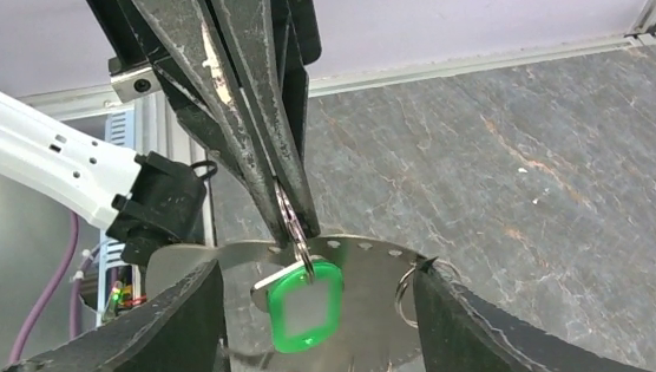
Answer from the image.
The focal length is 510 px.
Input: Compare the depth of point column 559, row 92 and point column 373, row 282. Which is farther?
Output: point column 559, row 92
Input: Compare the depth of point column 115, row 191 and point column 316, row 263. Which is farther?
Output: point column 115, row 191
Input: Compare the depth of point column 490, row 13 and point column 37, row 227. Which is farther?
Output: point column 490, row 13
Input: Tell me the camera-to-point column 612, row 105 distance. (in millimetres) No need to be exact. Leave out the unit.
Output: 701
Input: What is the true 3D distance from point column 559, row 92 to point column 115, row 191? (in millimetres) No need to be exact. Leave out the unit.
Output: 594
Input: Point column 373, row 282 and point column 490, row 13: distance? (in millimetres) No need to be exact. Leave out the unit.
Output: 718
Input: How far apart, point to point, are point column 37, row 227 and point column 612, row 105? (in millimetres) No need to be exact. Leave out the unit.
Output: 752
